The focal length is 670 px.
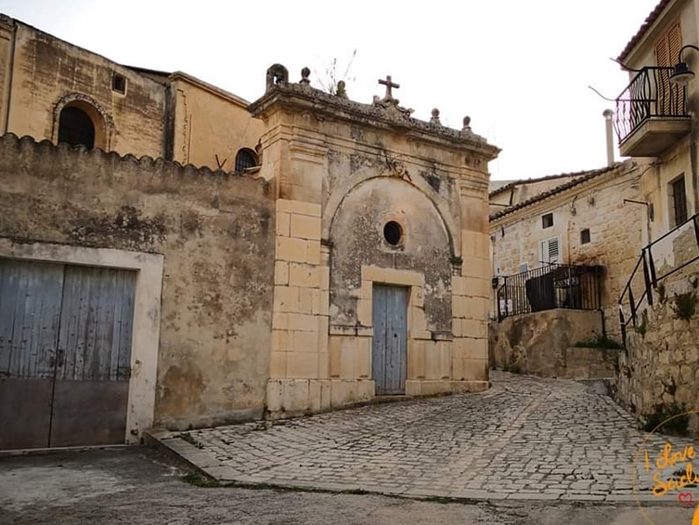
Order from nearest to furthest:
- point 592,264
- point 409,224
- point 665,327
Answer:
point 665,327, point 409,224, point 592,264

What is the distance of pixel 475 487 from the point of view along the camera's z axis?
254 inches

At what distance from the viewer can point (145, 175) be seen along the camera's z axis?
10.4 m

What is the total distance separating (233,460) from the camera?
816 cm

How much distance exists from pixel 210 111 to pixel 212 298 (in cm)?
886

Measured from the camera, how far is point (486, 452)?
8028mm

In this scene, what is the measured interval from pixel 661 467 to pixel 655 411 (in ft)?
8.34

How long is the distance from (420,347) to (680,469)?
6.54 m

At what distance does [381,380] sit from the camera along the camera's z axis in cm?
1241

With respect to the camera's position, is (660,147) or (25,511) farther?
(660,147)

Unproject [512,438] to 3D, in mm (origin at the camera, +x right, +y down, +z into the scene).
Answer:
(2165, 2321, 8746)

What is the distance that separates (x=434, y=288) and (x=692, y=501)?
26.3 feet

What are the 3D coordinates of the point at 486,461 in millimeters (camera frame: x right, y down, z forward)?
(1569, 2264, 7551)

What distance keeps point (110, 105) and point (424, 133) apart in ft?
26.1

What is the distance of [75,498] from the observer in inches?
257

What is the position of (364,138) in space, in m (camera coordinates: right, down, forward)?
(0.29, -2.37, 12.81)

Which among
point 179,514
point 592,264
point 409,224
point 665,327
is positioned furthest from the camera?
point 592,264

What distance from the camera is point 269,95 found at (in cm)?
1197

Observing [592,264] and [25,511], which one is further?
[592,264]

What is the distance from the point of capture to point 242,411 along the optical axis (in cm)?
1083

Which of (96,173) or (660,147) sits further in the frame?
(660,147)

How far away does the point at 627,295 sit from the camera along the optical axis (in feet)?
59.9

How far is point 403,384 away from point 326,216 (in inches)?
138
